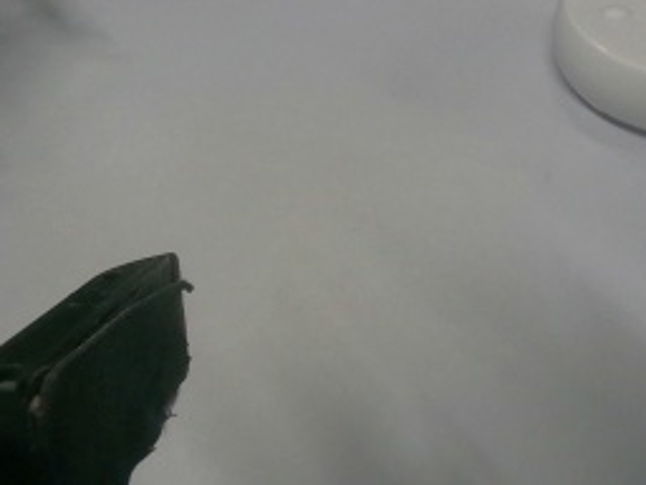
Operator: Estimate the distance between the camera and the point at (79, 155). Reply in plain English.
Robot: Looks like 26.4 centimeters.
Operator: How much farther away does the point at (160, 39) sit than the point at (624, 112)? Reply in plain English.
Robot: About 12.0 centimeters further away.
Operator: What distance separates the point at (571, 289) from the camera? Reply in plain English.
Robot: Estimated at 16.8 centimeters.
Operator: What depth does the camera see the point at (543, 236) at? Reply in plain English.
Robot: Roughly 18.4 centimeters from the viewpoint.
